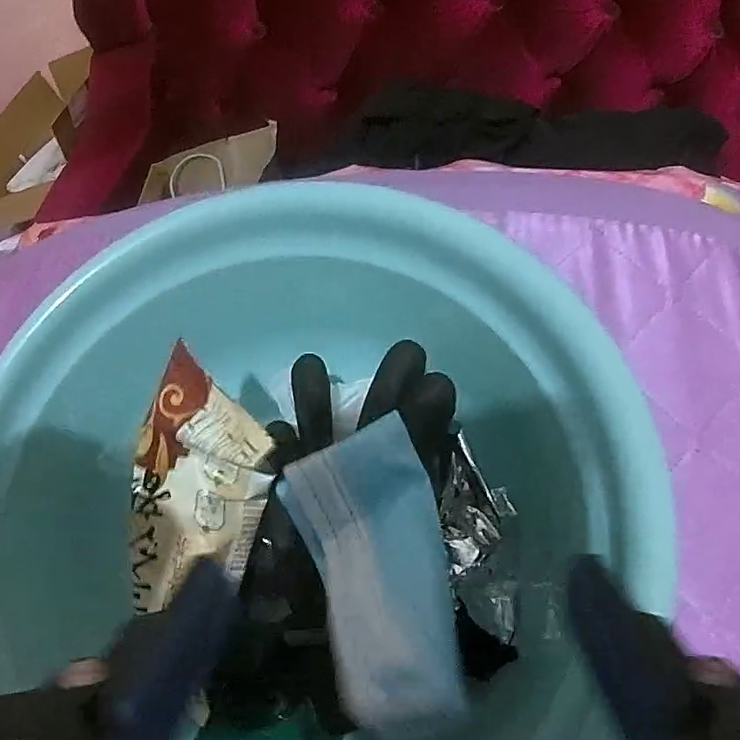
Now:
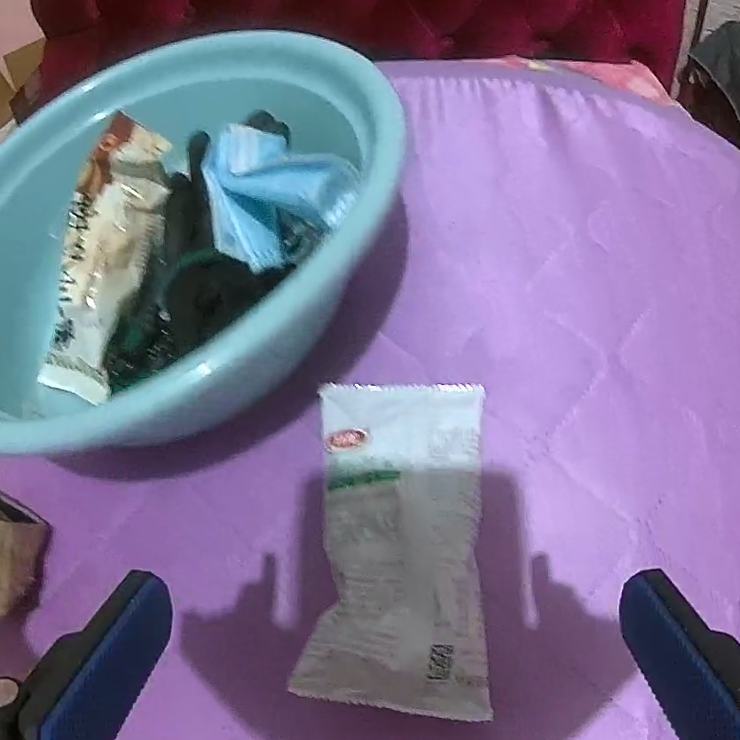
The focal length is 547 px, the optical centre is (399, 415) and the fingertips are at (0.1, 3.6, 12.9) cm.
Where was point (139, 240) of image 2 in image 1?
[234, 540]
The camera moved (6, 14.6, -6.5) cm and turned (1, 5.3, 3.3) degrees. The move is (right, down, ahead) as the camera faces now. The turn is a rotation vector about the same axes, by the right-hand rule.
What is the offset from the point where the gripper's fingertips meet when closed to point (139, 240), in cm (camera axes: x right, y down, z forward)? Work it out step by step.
Same point in image 1: (234, 540)
Lens distortion: too large to triangulate
Estimated depth ≈ 25.4 cm
Right of the camera ≈ -13.7 cm
Down from the camera ≈ -9.2 cm
From the fingertips = (right, down, depth) - fingertips = (-13.7, -9.2, 25.4) - (0.1, 3.6, 12.9) = (-13.8, -12.8, 12.5) cm
Between the fingers? no
